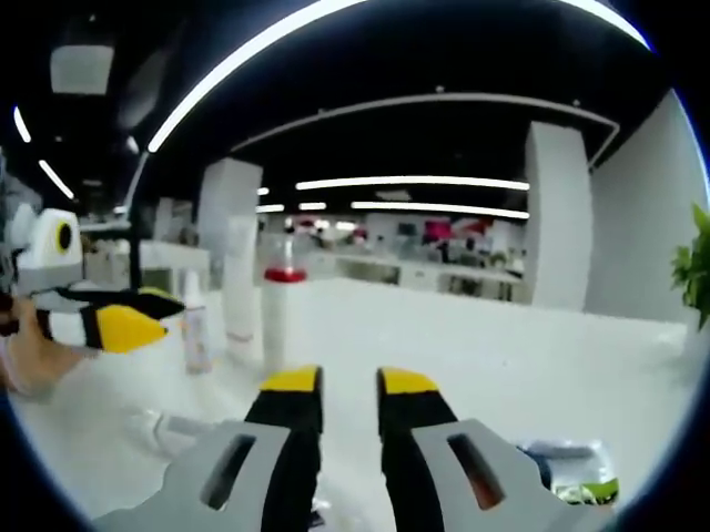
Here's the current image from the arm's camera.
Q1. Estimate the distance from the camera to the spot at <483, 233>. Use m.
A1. 4.23 m.

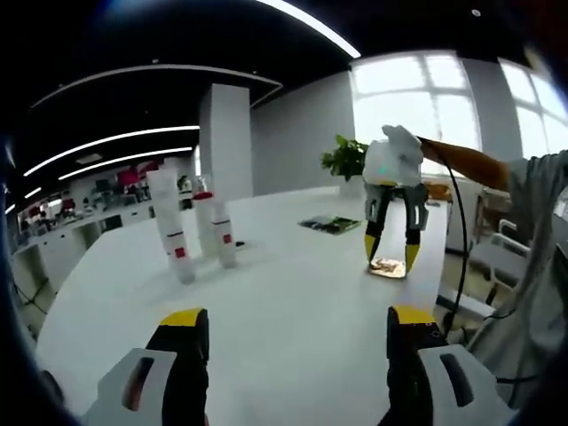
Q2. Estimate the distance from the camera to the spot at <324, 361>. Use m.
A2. 0.13 m.

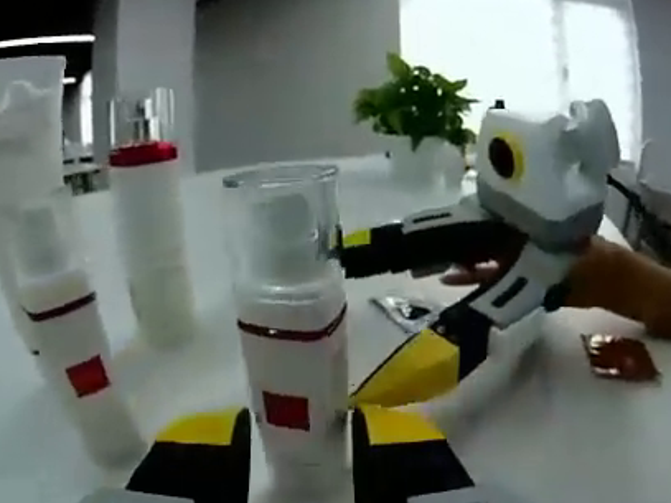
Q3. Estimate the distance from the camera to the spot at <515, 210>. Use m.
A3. 0.18 m.

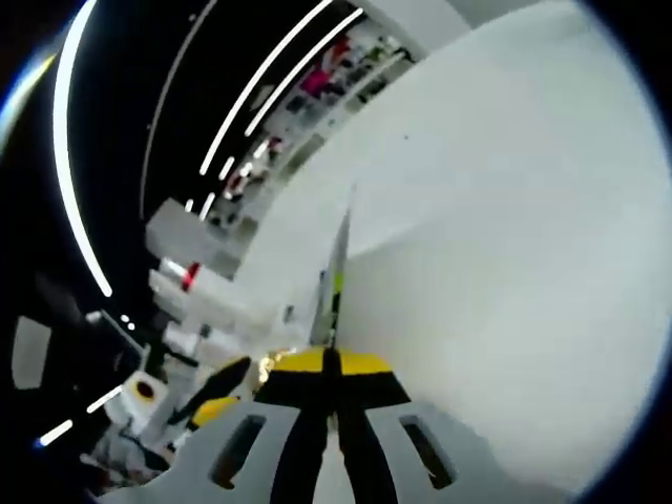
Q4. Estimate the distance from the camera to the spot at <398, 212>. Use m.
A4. 0.23 m.

